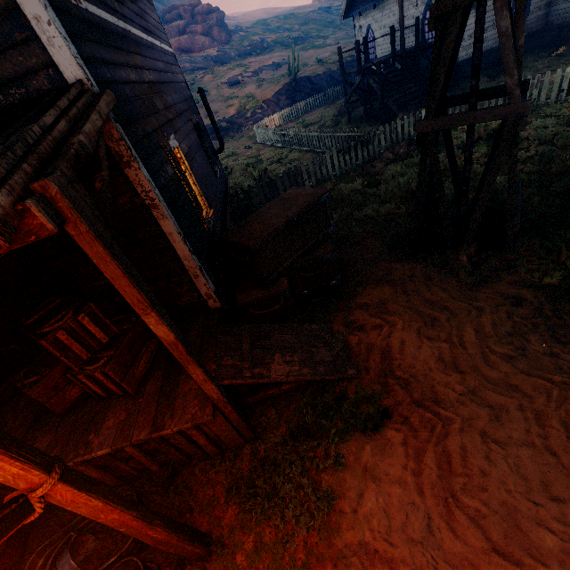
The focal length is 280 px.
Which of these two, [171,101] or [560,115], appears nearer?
[171,101]

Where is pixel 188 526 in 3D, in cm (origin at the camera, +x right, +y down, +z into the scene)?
(-98, 246, 290)

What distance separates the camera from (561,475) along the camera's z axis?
109 inches

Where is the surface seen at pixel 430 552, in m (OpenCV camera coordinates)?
(1.35, 2.48, 2.64)

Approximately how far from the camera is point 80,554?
345cm

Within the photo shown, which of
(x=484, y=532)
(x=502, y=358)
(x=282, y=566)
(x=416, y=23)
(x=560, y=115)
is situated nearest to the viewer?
(x=484, y=532)

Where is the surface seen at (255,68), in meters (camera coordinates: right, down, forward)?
(-3.57, -25.94, 34.09)

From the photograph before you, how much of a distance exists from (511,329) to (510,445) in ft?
5.52

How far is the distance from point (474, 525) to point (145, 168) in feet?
17.4

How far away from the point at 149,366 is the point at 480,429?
4327mm

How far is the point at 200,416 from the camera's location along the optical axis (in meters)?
3.29

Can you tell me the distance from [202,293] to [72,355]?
6.02ft

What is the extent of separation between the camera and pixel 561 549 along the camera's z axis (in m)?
2.43

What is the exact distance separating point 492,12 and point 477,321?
2006cm

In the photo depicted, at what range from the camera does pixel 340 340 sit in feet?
14.5

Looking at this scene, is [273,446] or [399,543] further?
[273,446]

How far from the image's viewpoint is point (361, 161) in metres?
10.7

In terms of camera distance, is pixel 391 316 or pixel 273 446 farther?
pixel 391 316

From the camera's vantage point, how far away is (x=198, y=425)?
11.6ft

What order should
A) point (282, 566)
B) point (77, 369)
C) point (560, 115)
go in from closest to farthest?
point (282, 566)
point (77, 369)
point (560, 115)

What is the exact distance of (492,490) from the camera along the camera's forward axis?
2838 mm

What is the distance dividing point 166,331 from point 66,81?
2.75 m

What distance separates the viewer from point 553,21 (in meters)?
15.9
